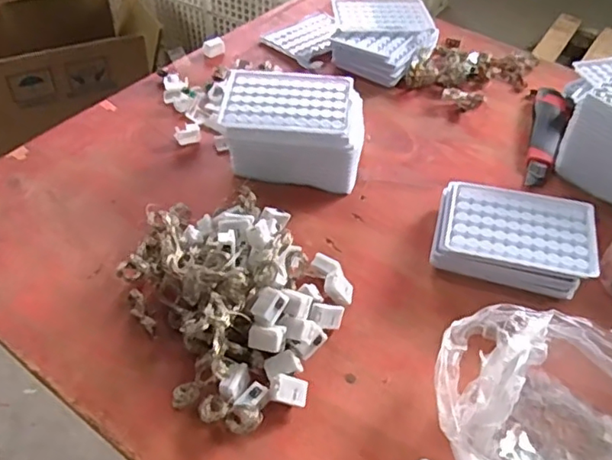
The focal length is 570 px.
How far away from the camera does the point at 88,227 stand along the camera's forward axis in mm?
554

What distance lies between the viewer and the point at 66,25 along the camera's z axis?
1.386 m

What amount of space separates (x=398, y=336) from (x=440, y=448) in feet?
0.326

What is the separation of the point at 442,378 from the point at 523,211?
0.677ft

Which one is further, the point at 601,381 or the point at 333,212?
the point at 333,212

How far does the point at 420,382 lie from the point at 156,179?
334 millimetres

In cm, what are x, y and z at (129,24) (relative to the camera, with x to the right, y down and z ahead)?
(-42.9, -49.8, 140.8)

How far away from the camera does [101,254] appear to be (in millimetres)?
532

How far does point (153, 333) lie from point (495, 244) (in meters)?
0.304

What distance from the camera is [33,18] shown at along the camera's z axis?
1.375 metres

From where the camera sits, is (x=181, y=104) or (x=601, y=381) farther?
(x=181, y=104)

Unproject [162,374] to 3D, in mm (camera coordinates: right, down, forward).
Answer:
(-113, 113, 452)

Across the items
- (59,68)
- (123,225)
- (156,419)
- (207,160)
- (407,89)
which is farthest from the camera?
(59,68)

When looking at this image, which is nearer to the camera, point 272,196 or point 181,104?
point 272,196

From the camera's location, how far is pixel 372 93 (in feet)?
2.389

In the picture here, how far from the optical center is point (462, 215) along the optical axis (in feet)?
1.743

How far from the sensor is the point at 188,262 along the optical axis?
46.6 centimetres

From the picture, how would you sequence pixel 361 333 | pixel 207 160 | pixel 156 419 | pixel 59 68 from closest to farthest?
pixel 156 419, pixel 361 333, pixel 207 160, pixel 59 68

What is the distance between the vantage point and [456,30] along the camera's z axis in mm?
829

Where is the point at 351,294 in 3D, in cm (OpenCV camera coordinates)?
(4.0, 5.6, 49.6)

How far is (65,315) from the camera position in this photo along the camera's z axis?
1.600ft

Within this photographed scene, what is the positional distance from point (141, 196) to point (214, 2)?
85.6 centimetres

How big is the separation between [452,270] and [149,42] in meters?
0.958
